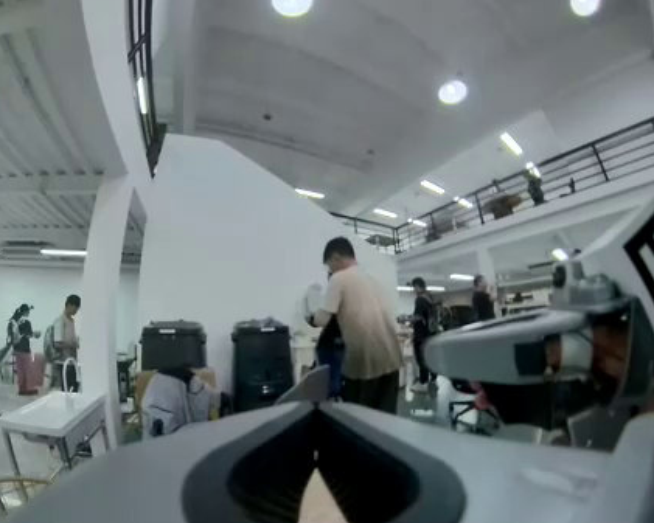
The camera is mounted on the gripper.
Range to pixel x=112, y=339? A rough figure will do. 1.36 metres.
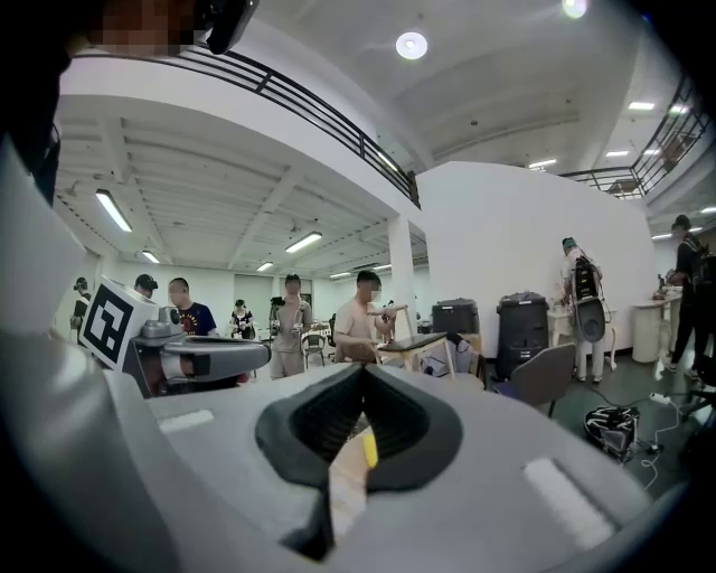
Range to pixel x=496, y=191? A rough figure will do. 2.12 metres.
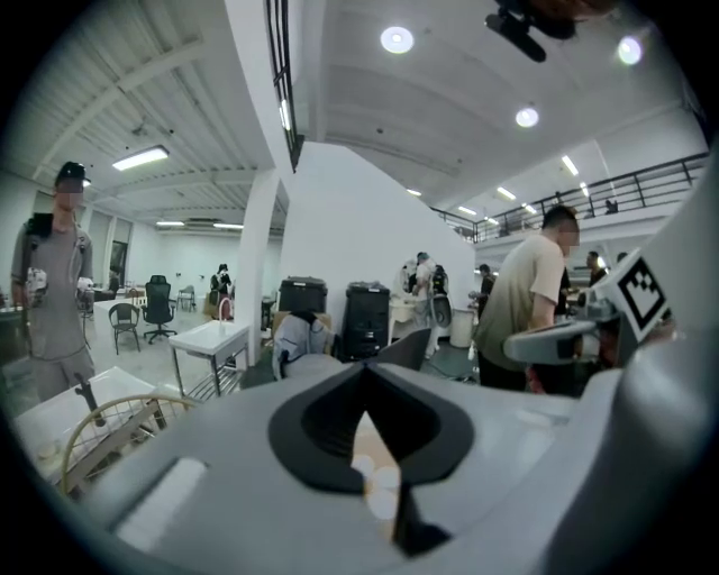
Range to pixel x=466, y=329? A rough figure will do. 2.82 metres.
